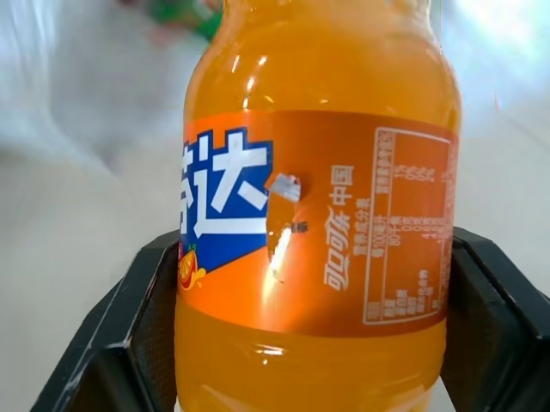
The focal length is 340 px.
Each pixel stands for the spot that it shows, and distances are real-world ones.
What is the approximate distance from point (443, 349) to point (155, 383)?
5.7 centimetres

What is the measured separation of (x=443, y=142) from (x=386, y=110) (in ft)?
0.048

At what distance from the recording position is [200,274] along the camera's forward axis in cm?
6.3

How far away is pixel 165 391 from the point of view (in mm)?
66

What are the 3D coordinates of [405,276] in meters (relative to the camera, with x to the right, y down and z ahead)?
(0.024, 0.013, 0.060)

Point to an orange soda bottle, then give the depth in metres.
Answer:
(318,172), 0.056 metres

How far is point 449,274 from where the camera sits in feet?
0.223

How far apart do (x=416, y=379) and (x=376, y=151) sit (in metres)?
0.042

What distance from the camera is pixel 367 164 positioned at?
57mm

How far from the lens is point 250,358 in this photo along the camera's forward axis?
0.190 feet

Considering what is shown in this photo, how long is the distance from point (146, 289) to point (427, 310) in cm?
5.3

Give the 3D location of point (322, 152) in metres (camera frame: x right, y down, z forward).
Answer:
(0.009, -0.009, 0.056)

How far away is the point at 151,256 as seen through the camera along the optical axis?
73 mm

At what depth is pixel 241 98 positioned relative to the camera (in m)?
0.061

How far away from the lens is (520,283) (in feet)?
0.204
